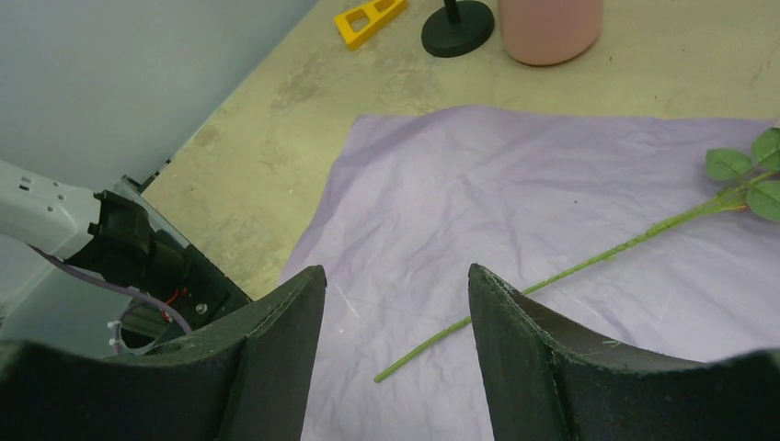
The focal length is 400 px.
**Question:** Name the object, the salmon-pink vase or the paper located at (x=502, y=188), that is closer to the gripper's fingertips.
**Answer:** paper

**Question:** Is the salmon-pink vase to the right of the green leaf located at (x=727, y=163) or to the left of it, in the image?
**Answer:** left

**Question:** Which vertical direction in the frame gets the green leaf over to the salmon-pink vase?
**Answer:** up

